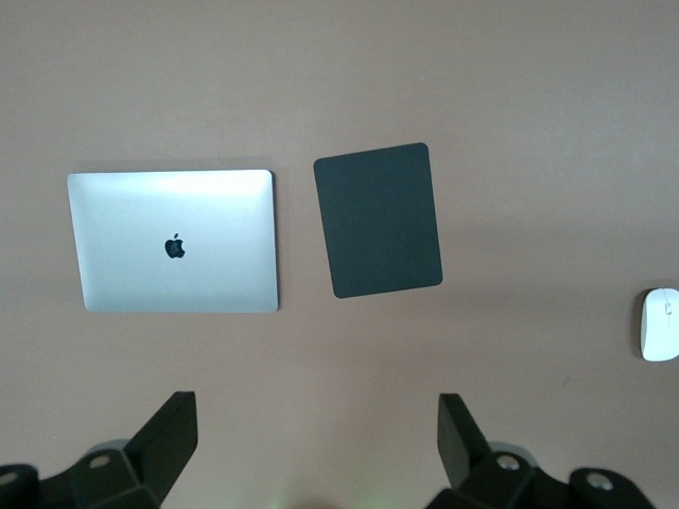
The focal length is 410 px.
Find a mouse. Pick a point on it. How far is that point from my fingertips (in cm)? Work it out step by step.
Where the fingertips would meet: at (317, 414), depth ≈ 16.4 cm
Mouse: at (660, 326), depth ≈ 59.2 cm
Forward = object depth - fingertip depth = 59.2 - 16.4 = 42.8 cm
Right of the fingertips ≈ 47.2 cm
Down from the fingertips ≈ 3.5 cm
Total distance = √(forward² + right² + down²) = √(42.8² + 47.2² + 3.5²) = 63.8 cm
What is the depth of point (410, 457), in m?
0.667
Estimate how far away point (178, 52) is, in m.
0.564
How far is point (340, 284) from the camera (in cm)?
61.7
